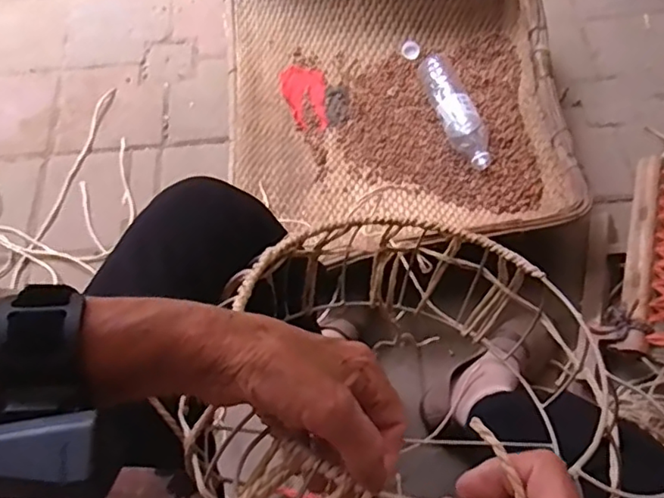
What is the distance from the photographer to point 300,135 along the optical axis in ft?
3.453

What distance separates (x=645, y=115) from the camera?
3.505 ft

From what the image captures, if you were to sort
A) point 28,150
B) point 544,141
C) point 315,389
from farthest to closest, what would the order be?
1. point 28,150
2. point 544,141
3. point 315,389

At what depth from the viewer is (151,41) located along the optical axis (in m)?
1.216

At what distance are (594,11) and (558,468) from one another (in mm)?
1210

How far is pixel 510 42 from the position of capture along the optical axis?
1100mm

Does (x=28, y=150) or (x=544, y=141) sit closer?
(x=544, y=141)

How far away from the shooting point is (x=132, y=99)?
3.749 feet

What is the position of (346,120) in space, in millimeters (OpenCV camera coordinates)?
(29, -231, 1069)

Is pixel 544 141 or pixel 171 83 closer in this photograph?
pixel 544 141

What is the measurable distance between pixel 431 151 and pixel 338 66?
0.860 feet

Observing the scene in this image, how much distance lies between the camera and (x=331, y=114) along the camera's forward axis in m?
1.075

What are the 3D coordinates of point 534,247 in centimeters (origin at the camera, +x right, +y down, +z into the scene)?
(34.2, -0.3, 97.2)

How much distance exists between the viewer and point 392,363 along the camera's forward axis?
0.875 meters

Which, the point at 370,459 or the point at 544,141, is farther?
the point at 544,141

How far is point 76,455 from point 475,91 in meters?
0.985

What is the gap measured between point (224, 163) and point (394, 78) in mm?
353

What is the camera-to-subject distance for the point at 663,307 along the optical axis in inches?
27.99

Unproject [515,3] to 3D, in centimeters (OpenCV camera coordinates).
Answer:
(34.4, -45.5, 108.6)

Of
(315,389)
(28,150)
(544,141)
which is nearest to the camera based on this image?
(315,389)

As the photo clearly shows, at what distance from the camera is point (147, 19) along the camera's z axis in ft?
4.096

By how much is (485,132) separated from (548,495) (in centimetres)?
85.0

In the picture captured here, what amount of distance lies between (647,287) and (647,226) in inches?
3.42
